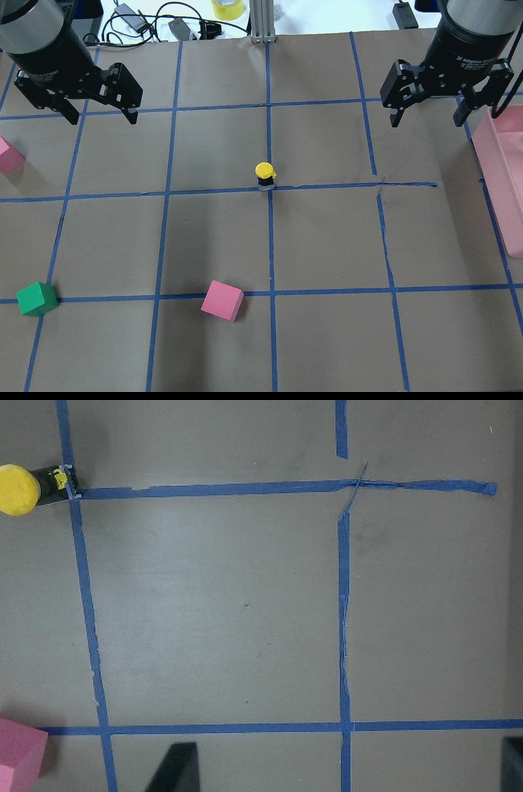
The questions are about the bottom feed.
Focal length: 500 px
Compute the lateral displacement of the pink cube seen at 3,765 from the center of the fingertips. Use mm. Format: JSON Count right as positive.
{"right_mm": -290}
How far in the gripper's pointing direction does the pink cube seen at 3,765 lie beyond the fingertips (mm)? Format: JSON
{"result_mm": 269}
